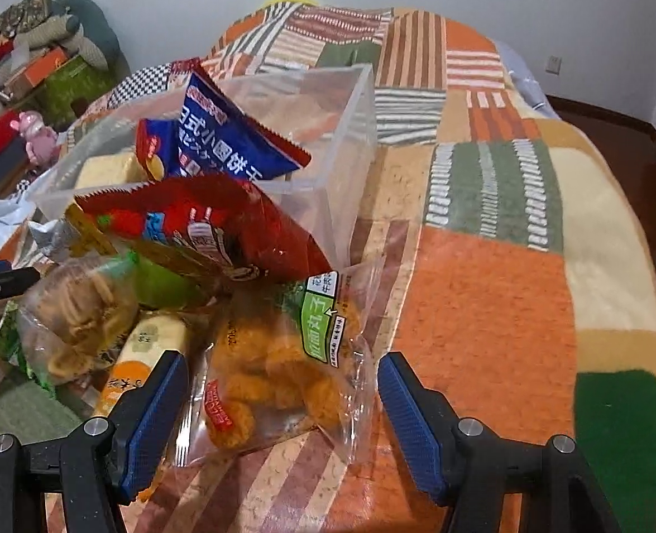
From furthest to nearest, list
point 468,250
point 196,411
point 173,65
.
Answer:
point 173,65 → point 468,250 → point 196,411

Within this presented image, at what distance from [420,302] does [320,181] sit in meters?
0.086

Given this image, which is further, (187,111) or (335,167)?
(187,111)

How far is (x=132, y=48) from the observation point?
1.287 metres

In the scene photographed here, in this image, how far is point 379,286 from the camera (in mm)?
193

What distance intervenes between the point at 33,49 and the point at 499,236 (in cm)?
196.4

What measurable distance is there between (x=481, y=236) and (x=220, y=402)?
176 millimetres

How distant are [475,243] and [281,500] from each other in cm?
17.6

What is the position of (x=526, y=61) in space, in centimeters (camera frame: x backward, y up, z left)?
(-124.1, 97.2, -99.1)

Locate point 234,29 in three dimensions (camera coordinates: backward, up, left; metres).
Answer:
(-0.665, 0.571, 0.202)

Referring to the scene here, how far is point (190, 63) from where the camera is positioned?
864 millimetres

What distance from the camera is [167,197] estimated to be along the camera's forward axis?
0.321ft

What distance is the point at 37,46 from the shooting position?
37.18 inches

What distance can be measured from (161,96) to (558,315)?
0.362m

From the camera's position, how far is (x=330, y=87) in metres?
0.246

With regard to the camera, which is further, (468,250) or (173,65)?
(173,65)

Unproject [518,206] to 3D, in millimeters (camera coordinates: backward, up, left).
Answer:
(-206, 41, -130)

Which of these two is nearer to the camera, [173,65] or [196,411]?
[196,411]

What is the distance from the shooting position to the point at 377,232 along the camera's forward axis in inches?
8.61

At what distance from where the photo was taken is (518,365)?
0.146 metres

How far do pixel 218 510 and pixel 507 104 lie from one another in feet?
1.690

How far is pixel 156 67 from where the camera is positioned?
86.7 centimetres

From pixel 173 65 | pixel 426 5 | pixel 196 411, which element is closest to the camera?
pixel 196 411
